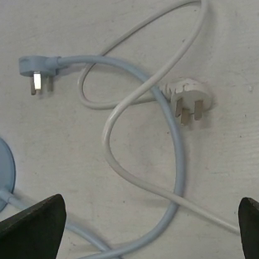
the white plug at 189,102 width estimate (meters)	0.03
